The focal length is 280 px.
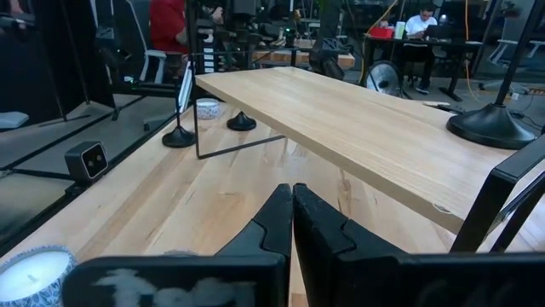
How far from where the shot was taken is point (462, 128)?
257 millimetres

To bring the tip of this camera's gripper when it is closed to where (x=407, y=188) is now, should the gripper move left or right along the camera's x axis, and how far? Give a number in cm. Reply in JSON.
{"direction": "right", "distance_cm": 7.7}

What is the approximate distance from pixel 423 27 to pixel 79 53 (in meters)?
3.785

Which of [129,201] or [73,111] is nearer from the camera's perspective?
[129,201]

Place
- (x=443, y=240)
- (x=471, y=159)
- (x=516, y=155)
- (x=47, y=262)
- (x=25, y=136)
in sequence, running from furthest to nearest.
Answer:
(x=25, y=136) → (x=443, y=240) → (x=47, y=262) → (x=471, y=159) → (x=516, y=155)

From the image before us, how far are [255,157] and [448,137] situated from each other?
12.61 inches

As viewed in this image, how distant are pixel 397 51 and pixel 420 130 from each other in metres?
3.624

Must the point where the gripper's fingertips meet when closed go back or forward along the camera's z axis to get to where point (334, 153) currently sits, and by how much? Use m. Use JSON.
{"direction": "forward", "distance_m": 0.113}

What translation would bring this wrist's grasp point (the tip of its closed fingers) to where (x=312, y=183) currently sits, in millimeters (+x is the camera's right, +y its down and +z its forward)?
(54, 30, 331)

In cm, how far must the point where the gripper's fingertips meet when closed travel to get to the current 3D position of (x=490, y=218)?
10.6

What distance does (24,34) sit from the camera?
2.306 meters

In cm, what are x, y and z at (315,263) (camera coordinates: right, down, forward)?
(1.2, 3.0, 7.7)

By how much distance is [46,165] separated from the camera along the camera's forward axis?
1953 mm

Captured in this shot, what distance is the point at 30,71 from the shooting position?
94.87 inches

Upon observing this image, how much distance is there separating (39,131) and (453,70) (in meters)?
4.656

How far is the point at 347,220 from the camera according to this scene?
76 mm

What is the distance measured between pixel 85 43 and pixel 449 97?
415.9 cm

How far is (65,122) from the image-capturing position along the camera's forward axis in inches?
103.79

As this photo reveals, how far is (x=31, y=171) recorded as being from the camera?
6.130ft

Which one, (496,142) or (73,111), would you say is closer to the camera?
(496,142)

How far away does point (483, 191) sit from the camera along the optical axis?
0.455 ft

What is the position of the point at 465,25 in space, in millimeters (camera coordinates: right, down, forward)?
(2316, -1520, 3280)

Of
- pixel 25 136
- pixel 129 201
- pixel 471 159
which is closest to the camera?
pixel 471 159

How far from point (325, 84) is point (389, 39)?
334.0 centimetres

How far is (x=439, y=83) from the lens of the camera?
144.17 inches

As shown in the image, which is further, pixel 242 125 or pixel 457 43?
pixel 457 43

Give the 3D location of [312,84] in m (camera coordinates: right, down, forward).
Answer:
(0.061, -0.100, 0.410)
